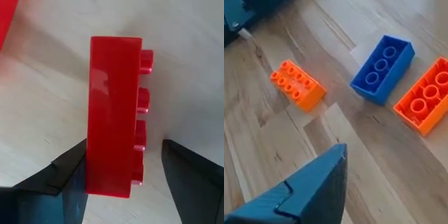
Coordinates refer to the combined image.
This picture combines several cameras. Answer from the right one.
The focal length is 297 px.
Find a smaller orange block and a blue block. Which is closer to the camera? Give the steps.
Smaller orange block: at (298, 85), depth ≈ 31.8 cm
Blue block: at (382, 69), depth ≈ 28.5 cm
Depths: 28.5 < 31.8
Closer: blue block
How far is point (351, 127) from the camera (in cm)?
29.2
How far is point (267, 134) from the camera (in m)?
0.327
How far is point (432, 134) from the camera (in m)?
0.258
